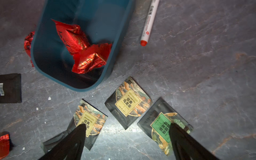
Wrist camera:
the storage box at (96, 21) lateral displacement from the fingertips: 7.6 cm to the left
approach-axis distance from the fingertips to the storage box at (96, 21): 19.9 cm
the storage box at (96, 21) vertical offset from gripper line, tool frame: 10.7 cm up
